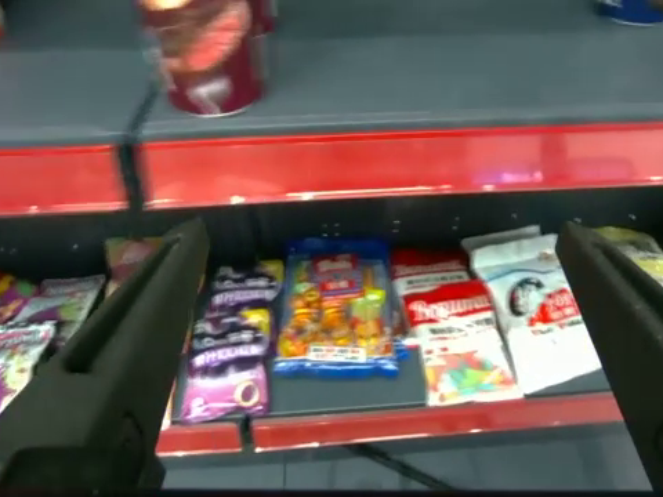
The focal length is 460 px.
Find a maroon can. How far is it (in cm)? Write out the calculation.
Location: (203, 29)
Endpoints: (158, 61), (255, 48)
Span in pixels = √((255 − 158)² + (61 − 48)²) = 98 px
Real span ≈ 5.8 cm
Distance from the camera = focal length × real span ÷ span in pixels = 460 × 5.8 ÷ 98 = 27.2 cm
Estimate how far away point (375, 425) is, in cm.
59.3
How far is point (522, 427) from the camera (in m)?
0.61
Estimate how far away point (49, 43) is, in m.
0.38
